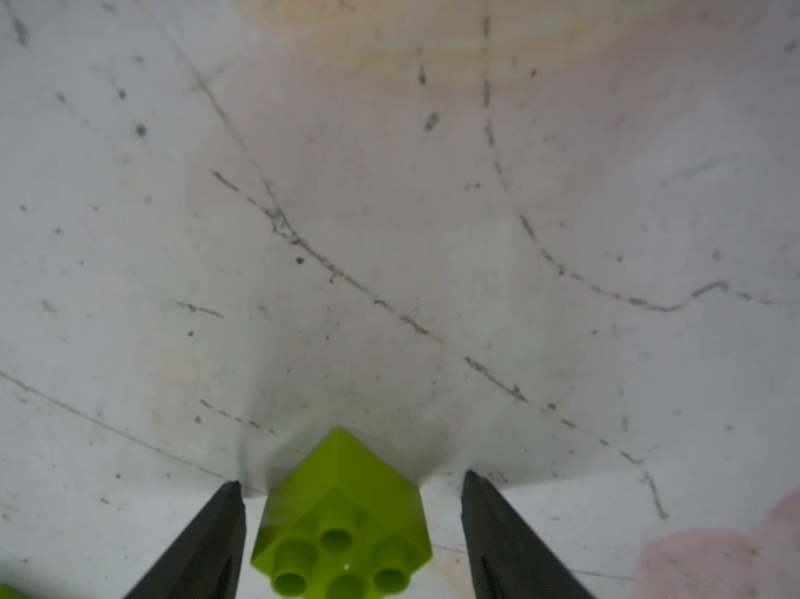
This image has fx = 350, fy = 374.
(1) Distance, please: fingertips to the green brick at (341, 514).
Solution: 2.1 cm
